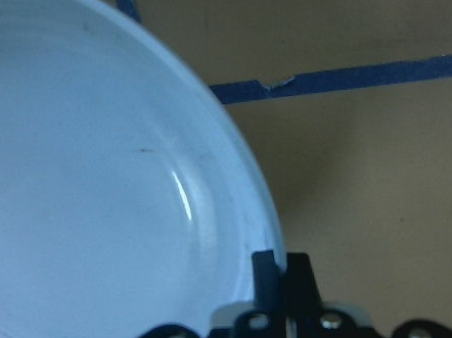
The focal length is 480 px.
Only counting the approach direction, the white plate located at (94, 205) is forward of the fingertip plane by 0.02 m.
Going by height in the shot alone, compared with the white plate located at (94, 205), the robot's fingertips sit lower.
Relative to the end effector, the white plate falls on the left.
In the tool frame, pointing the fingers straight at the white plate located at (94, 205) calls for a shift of 0.07 m left and 0.02 m up.
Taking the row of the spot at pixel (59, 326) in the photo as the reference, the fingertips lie above it.
